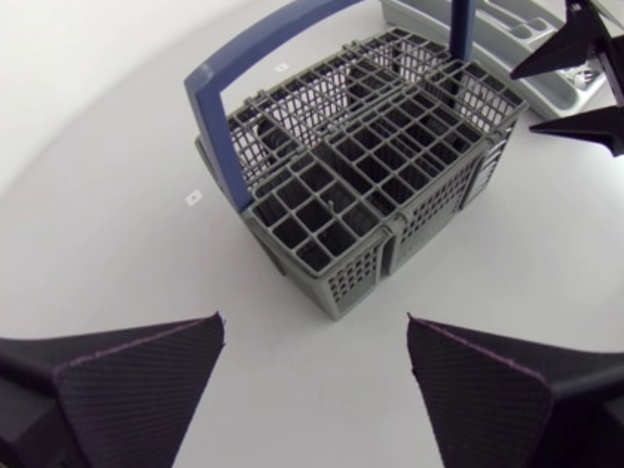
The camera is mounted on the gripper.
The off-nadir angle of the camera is 28 deg.
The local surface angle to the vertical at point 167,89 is 90 deg.
